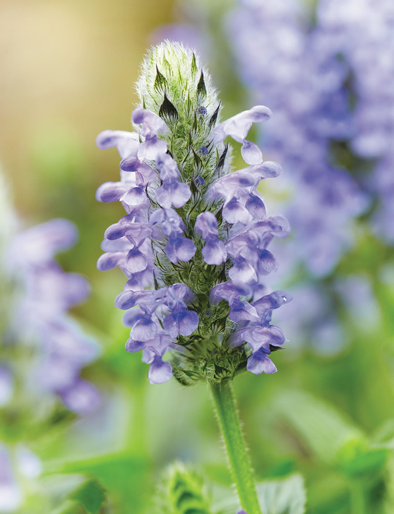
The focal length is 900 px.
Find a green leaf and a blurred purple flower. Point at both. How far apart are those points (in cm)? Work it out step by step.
Green leaf: at (316, 423), depth ≈ 20.3 cm
Blurred purple flower: at (52, 313), depth ≈ 21.1 cm
Difference in the image plane ≈ 6.5 cm
Depth difference = 21.1 - 20.3 = 0.8 cm
Straight-line distance = √(difference in the image plane² + depth difference²) = √(6.5² + 0.8²) = 6.5 cm
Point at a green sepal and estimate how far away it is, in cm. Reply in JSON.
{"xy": [168, 110], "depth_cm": 14.2}
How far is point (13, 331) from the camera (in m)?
0.203
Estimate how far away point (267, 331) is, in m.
0.141
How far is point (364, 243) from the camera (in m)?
0.244
